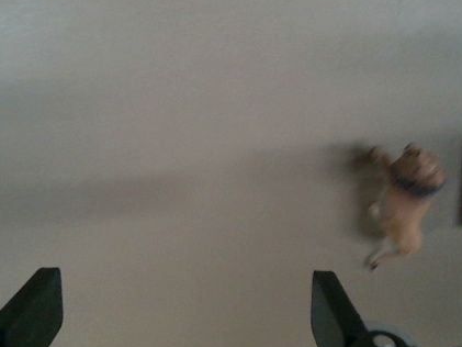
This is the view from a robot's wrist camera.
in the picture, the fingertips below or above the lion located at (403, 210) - Below.
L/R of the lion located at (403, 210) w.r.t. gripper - Right.
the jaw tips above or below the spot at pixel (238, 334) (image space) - Above.
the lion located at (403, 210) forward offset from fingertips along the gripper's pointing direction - 6.0 inches.
